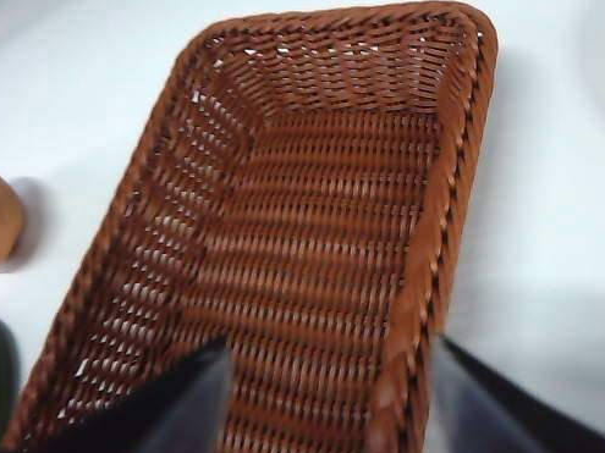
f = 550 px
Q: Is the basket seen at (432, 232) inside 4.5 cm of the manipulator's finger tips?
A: no
